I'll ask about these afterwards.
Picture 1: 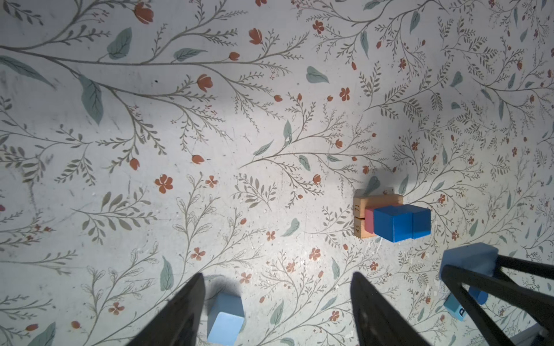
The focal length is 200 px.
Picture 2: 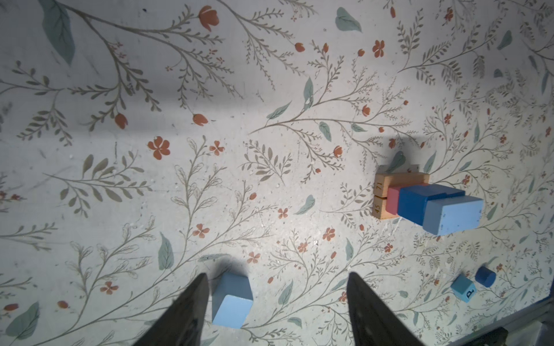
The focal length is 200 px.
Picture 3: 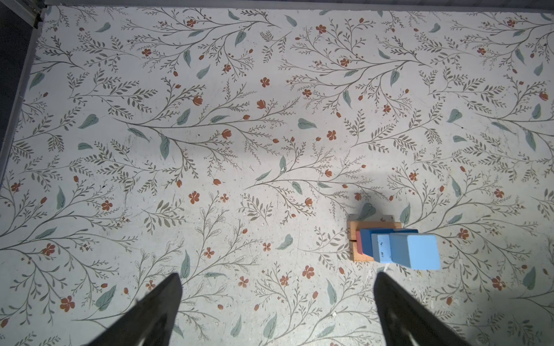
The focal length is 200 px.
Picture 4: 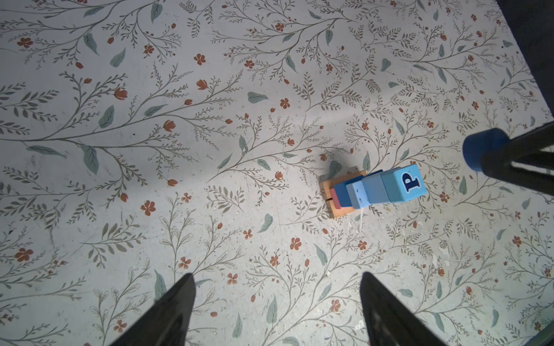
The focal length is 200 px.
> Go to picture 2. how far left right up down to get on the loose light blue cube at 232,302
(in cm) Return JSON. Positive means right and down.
{"right_cm": -4.0, "down_cm": 9.3}
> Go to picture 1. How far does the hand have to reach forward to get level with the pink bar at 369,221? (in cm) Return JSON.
{"value_cm": 13.8}
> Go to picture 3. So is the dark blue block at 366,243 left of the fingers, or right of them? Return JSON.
{"value": "right"}
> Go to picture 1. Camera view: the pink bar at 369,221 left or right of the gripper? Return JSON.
{"value": "right"}
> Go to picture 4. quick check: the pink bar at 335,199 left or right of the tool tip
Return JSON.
{"value": "right"}
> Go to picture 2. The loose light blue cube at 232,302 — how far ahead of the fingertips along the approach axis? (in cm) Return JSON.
{"value_cm": 5.0}
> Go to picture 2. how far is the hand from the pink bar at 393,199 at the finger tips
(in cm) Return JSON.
{"value_cm": 19.0}
